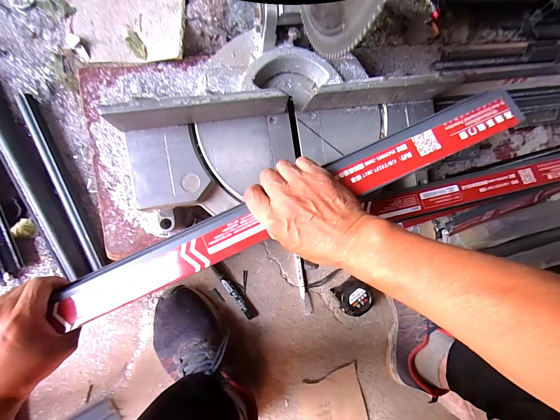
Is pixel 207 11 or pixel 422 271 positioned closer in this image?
pixel 422 271

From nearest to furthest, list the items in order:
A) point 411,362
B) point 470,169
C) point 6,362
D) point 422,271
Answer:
1. point 422,271
2. point 6,362
3. point 411,362
4. point 470,169

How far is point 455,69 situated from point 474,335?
51.8 cm

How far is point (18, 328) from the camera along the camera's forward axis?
27.0cm

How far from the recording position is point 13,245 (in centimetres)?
41.3

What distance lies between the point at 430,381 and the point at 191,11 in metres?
0.737

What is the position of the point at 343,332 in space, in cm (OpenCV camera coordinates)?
(12.8, 24.7, 53.5)

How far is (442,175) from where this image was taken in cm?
51.9

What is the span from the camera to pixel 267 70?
1.230 feet

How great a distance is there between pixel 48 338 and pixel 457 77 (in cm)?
59.9

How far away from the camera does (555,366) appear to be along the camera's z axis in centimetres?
17.7

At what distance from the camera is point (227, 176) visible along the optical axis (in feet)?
1.260

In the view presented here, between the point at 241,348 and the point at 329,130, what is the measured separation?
410 mm

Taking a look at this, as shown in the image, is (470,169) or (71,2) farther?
(470,169)

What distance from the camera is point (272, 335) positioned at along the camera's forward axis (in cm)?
50.7

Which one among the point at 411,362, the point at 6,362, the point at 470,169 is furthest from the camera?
the point at 470,169

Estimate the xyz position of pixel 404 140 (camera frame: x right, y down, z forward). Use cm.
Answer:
(14.6, -8.1, 31.0)

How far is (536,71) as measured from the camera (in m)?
0.520

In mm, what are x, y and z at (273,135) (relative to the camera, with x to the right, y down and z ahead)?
(-10, -110, 395)

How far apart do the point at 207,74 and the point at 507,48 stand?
56.0 centimetres

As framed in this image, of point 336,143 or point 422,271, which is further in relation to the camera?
point 336,143

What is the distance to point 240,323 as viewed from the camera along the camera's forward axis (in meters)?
0.489

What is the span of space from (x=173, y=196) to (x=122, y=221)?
129 millimetres
